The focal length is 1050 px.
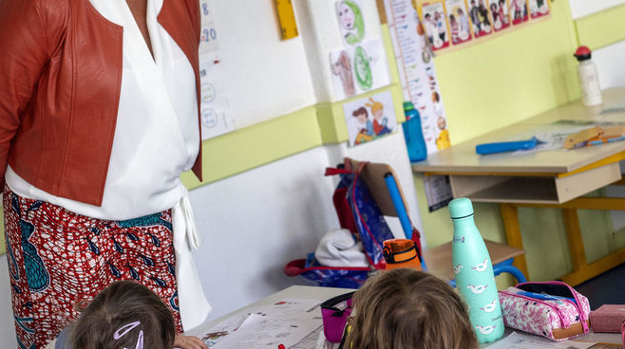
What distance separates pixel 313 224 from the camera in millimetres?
3688

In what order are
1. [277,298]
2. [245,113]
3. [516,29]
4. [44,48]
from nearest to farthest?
[44,48], [277,298], [245,113], [516,29]

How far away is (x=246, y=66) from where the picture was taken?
351 cm

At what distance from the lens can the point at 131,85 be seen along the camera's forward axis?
7.50 feet

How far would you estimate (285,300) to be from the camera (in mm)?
2624

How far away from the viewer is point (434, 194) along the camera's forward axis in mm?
3921

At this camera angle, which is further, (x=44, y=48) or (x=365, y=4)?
(x=365, y=4)

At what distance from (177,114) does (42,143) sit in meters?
0.30

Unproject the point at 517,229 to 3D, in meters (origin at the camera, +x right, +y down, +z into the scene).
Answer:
(0.80, 0.22, 4.07)

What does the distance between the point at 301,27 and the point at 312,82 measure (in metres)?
0.19

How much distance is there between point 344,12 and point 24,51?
1.63m

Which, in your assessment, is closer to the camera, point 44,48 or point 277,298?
point 44,48

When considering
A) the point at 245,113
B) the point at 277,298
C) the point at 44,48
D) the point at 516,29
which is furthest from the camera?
the point at 516,29

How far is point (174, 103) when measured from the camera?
7.78 feet

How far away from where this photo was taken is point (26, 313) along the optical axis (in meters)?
2.38

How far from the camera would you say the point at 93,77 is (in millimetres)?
2244

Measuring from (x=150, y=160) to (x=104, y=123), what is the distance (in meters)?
0.13

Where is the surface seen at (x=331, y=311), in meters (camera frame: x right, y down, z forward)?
(0.04, 0.28, 2.15)

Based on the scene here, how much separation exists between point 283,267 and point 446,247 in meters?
0.57

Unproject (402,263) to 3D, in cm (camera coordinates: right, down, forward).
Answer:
(19, 19, 220)

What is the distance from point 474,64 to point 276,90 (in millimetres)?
932

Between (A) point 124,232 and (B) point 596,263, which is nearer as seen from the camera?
(A) point 124,232

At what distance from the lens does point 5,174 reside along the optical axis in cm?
236
